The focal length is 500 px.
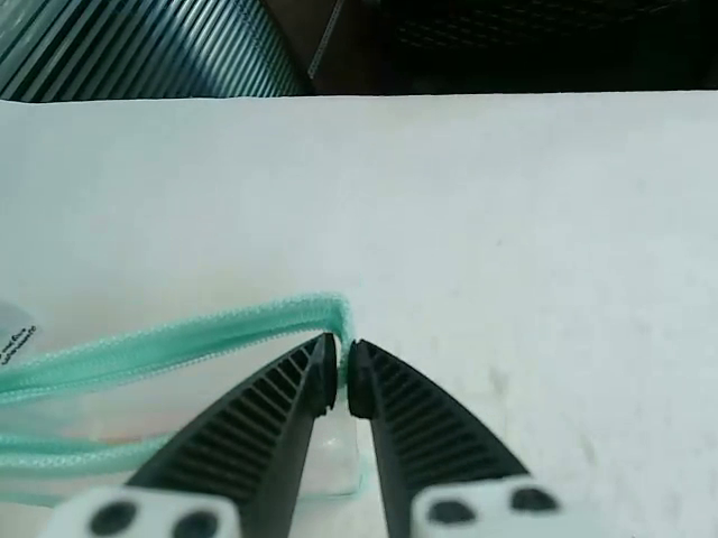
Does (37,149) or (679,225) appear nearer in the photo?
(679,225)

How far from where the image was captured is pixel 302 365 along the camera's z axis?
0.428ft

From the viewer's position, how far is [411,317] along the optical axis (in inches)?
13.07

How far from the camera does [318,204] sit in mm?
385

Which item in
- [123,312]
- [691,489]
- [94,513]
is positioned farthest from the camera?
[123,312]

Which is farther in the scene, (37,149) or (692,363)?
(37,149)

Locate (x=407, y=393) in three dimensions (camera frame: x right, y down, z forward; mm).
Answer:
(9, 28, 113)

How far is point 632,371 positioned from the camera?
28.9cm

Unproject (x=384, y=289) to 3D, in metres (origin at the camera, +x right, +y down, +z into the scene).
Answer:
(0.011, 0.014, 0.344)

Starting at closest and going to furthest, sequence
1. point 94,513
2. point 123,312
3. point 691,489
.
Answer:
point 94,513
point 691,489
point 123,312

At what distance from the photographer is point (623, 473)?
0.27 m

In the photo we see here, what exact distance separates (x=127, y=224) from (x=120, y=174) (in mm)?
57

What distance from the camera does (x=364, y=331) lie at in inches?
13.22

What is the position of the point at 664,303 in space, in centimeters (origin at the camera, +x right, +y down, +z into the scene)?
(17.5, 2.0, 30.0)

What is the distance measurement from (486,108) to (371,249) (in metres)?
0.14

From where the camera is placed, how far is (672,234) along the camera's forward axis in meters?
0.32

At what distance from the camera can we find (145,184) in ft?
1.44

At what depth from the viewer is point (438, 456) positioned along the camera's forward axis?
0.09 m

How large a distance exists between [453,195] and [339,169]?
9.3 cm

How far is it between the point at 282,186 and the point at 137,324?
0.15 m

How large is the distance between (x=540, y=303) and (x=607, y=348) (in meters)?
0.04

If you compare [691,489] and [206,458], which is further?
[691,489]

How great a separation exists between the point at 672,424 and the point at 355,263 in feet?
0.69
